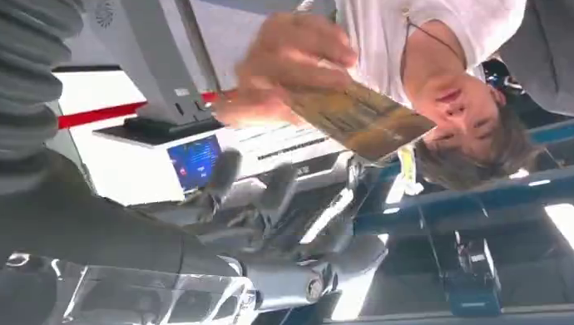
1. how far is pixel (120,46) from pixel (184,86) in real life
Use meters. A rough figure will do. Digits only.
0.3
2. Report the depth value at pixel (184,86). Use meters. A rough figure will do. Digits only.
1.4
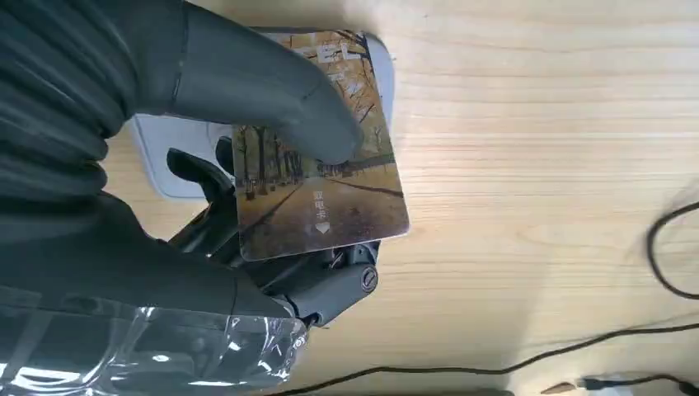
3. how far is pixel (490,133) from pixel (555,290) in real life
Use meters. A rough figure will do. Digits only.
0.2
4. Report the depth value at pixel (555,290). Use meters. A rough figure will do. Digits only.
0.3
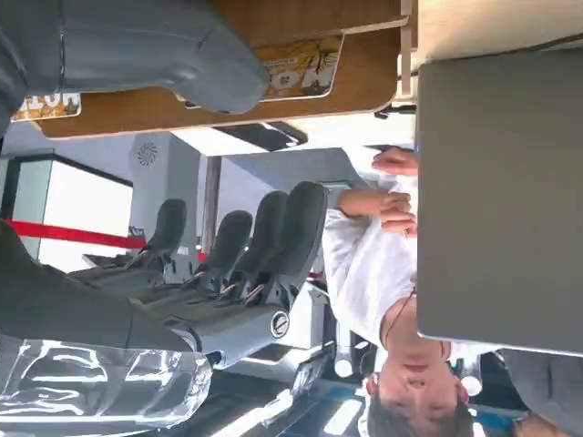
5. how far is pixel (390,36) from pixel (522,286) in real life
Use meters. A rough figure will do. Digits only.
0.2
6. Report the depth value at pixel (156,179). Use meters. A rough figure will do. Digits only.
1.4
